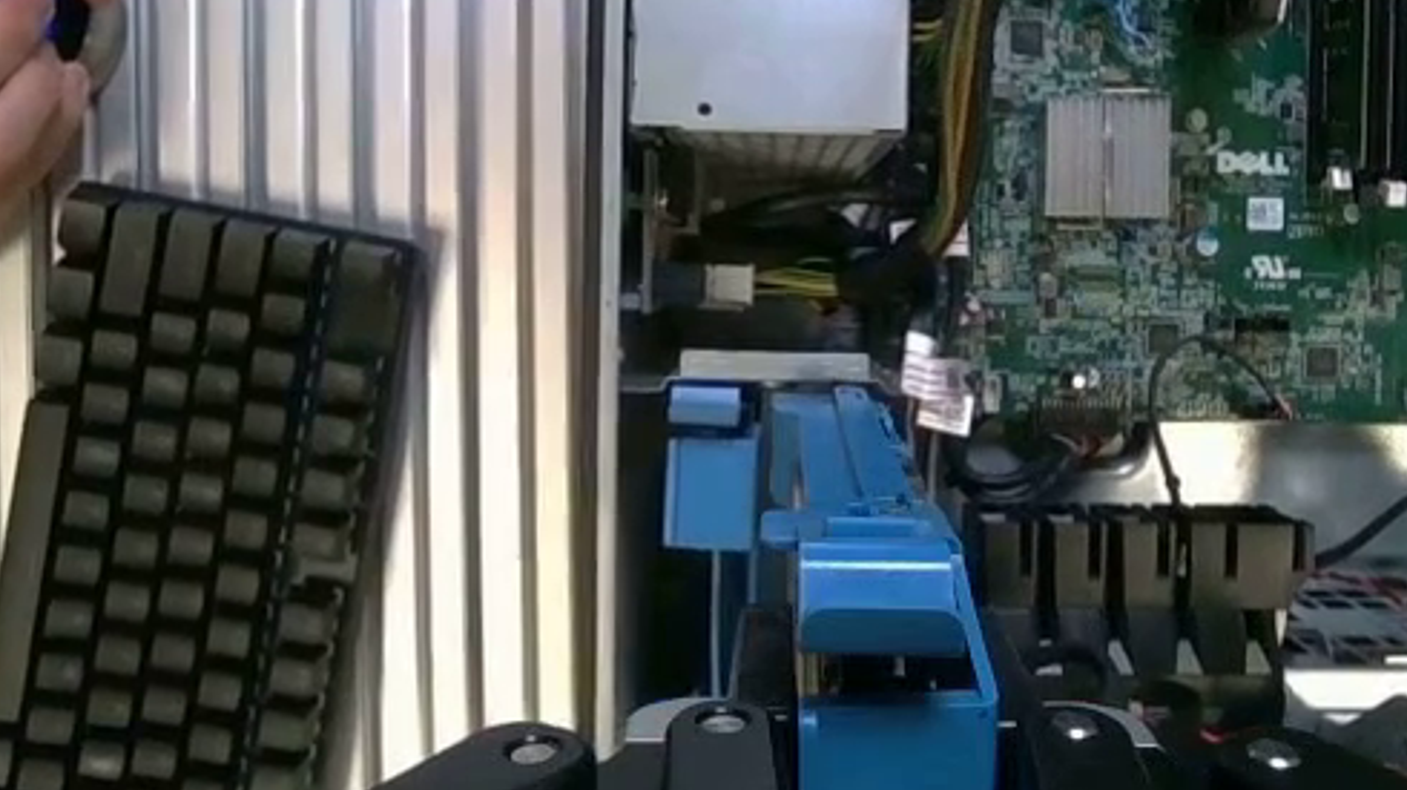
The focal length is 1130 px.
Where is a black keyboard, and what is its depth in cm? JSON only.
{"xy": [222, 349], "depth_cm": 39.2}
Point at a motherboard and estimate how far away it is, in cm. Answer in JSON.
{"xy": [1391, 156], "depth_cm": 39.3}
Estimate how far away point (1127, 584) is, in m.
0.332
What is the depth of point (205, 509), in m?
0.394
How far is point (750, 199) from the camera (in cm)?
35.8
